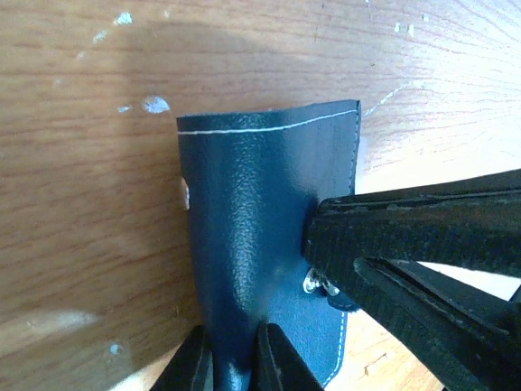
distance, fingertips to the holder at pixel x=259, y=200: 46 millimeters.
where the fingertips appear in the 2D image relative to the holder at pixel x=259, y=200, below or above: Below.
